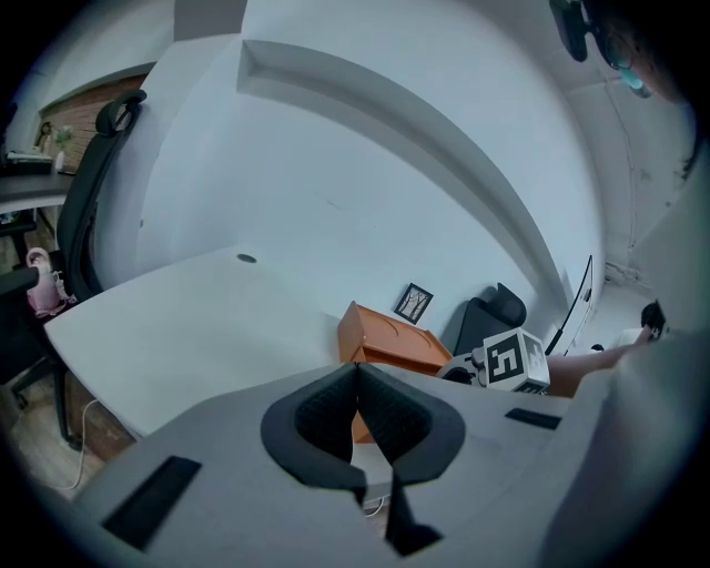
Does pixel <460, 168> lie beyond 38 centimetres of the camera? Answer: yes
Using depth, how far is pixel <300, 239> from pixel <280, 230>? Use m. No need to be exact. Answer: 0.09 metres
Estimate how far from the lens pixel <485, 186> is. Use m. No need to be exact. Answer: 0.65 metres
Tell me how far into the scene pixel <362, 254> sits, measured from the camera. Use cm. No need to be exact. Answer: 69 centimetres
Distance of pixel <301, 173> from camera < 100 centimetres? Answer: yes
